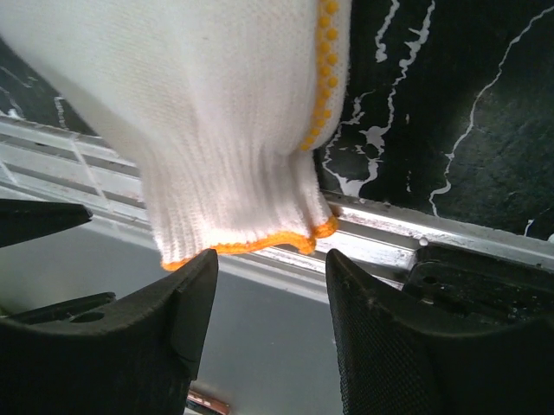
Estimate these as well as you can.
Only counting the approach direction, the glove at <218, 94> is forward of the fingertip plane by 2 cm.
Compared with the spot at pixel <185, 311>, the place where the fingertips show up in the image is higher.
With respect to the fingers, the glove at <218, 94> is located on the left.
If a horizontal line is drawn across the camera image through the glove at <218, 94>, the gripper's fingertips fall below it.
